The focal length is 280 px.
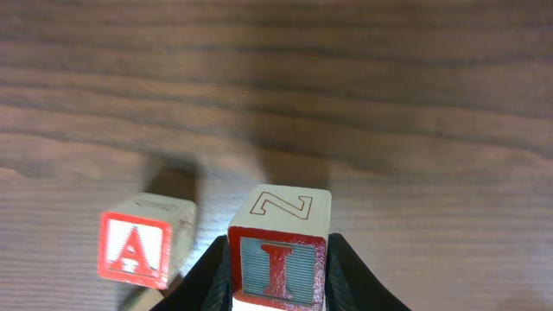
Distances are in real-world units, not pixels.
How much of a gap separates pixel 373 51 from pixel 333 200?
0.073 m

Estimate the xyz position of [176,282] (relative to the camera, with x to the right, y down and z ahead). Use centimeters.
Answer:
(-5.2, 6.8, 14.8)

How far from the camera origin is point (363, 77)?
130 millimetres

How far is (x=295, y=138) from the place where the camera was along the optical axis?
0.445 ft

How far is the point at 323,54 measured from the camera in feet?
0.428

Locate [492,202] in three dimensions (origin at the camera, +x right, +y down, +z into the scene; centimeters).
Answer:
(10.5, 2.3, 13.3)

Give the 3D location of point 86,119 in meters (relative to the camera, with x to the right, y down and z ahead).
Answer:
(-0.096, -0.018, 0.142)

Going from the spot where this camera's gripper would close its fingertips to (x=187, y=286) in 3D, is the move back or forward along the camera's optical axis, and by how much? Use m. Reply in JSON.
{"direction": "back", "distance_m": 0.030}

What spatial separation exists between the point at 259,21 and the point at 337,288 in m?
0.117

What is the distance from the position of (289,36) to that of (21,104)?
0.142 m

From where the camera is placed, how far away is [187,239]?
13.5 cm

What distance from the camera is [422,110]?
0.427 ft

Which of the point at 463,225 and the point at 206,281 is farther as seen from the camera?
the point at 463,225

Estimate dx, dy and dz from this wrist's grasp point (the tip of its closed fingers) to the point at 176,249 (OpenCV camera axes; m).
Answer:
(-0.042, 0.007, 0.028)

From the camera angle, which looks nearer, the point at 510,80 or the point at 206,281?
the point at 206,281

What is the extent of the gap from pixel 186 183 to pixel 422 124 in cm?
11.8

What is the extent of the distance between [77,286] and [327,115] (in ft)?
0.536

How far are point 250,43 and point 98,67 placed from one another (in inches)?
3.03

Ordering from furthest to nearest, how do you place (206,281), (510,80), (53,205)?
(53,205)
(510,80)
(206,281)

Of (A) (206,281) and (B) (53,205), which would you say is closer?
(A) (206,281)

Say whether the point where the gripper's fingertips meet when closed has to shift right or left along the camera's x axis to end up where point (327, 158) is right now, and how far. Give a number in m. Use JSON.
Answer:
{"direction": "right", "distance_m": 0.026}

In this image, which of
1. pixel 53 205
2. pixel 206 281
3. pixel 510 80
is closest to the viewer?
pixel 206 281

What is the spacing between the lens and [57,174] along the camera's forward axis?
0.147 meters

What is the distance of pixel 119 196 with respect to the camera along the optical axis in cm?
14.6

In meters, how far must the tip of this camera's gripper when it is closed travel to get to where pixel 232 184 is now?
0.054

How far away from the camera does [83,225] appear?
0.149m

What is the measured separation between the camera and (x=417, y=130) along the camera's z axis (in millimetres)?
131
